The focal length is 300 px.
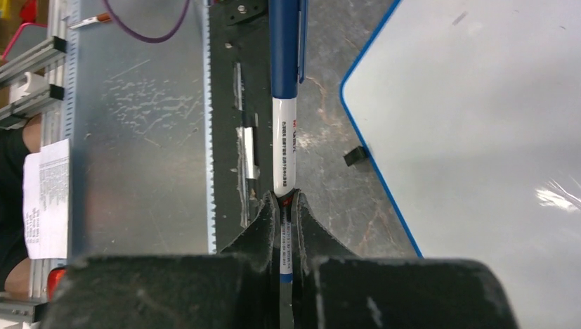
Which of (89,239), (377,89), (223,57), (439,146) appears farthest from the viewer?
(89,239)

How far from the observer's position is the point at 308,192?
362mm

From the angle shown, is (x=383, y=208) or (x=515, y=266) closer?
(x=515, y=266)

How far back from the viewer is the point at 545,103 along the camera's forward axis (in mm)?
164

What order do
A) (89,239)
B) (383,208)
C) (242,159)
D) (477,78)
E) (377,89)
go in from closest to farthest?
1. (477,78)
2. (377,89)
3. (383,208)
4. (242,159)
5. (89,239)

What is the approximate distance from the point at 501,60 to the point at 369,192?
0.18 metres

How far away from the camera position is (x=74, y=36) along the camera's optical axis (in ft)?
2.12

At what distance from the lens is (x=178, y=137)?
46.6 centimetres

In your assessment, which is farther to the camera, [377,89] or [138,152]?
[138,152]

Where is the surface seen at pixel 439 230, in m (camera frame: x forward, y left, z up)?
(0.252, -0.125, -0.055)

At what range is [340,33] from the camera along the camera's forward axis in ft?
1.21

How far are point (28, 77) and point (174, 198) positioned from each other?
0.50 meters

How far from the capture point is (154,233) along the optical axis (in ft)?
1.52

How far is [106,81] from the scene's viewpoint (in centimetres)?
57.0

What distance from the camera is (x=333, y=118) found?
0.36m

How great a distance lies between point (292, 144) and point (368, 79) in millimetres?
176

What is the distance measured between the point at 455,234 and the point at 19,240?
104.7cm

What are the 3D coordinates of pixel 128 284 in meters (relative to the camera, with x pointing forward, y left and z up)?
(0.032, 0.017, -0.013)

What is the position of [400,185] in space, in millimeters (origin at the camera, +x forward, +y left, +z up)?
(280, -101, -19)

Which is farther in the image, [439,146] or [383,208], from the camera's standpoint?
[383,208]

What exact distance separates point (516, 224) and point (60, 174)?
67.4 cm

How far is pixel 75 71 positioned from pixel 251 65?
44.4 centimetres

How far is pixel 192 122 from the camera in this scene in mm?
457
